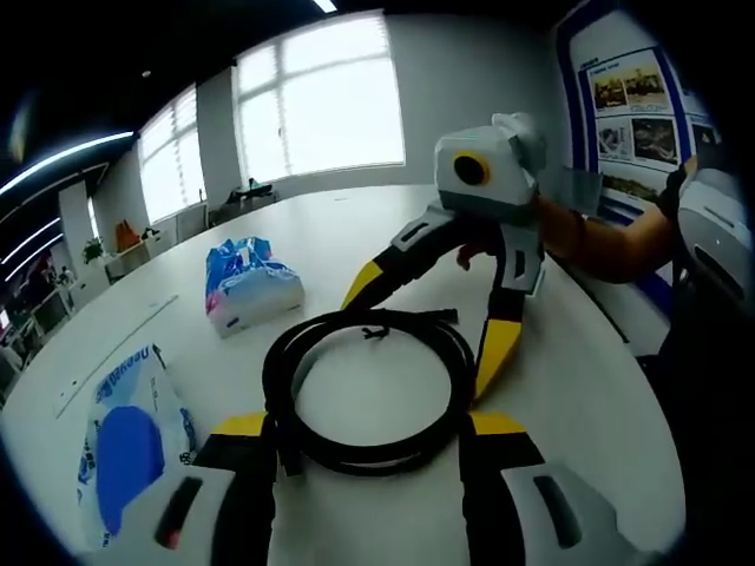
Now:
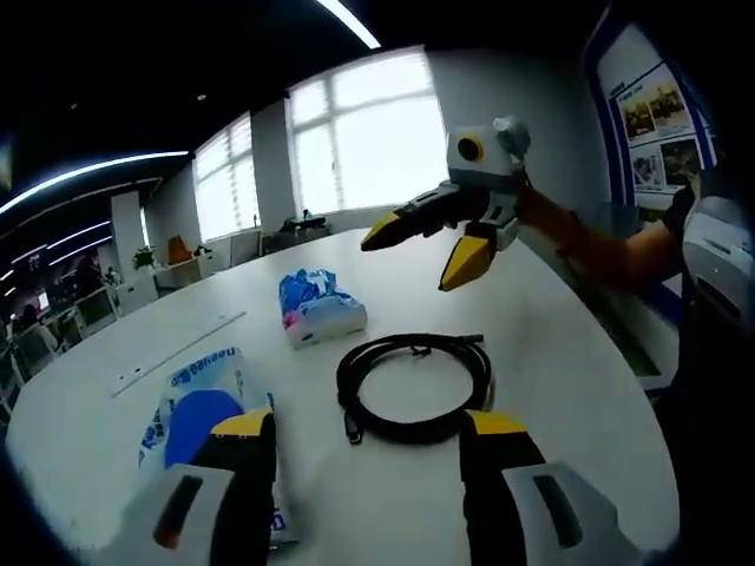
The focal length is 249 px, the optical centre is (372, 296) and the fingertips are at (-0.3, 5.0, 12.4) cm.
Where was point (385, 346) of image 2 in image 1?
[324, 325]
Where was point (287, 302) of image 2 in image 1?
[210, 280]
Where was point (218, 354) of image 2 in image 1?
[134, 357]
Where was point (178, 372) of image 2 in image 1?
[101, 383]
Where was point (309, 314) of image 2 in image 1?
[232, 293]
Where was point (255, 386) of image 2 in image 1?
[168, 398]
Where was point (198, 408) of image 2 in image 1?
[120, 430]
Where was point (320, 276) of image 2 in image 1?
[246, 245]
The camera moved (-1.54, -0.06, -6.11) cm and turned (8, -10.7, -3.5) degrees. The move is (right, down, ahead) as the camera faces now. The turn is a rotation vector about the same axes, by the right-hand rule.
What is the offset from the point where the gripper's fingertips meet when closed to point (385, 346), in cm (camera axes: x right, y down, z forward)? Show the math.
Same point in image 1: (324, 325)
Lens distortion: small
Corrected for the turn = (324, 325) rotated by (-8, 10.7, 3.5) degrees = (368, 359)
Shift in x = 368 - 385 = -17 px
Pixels from centre = 368 - 372 = -4 px
Depth = (focal length * move right - pixels from centre * move ahead) / shift = (249 * (-1.54) - (-4) * (-6.11)) / (-17) = (-383.46 - 24.44) / (-17) = -407.9 / (-17) = 24.0 cm
Right of the camera = (x - centre x) * depth / focal length = (385 - 372) * 24.0 / 249 = 1.3 cm
Down from the camera = (y - centre y) * depth / focal length = (346 - 296) * 24.0 / 249 = 4.8 cm
Offset = (right, down, depth) - fingertips = (1.3, 4.8, 24.0) - (-0.3, 5.0, 12.4) = (1.6, -0.2, 11.6) cm
Would closing now pinch that exact spot? no
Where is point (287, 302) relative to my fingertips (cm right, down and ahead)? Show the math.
Same point in image 1: (210, 280)
Lens distortion: too large to triangulate
Depth ~ 30.9 cm
Right of the camera ~ -11.0 cm
Down from the camera ~ 0.8 cm
Offset = (right, down, depth) - fingertips = (-11.0, 0.8, 30.9) - (-0.3, 5.0, 12.4) = (-10.7, -4.2, 18.5) cm
Would closing now pinch that exact spot? no
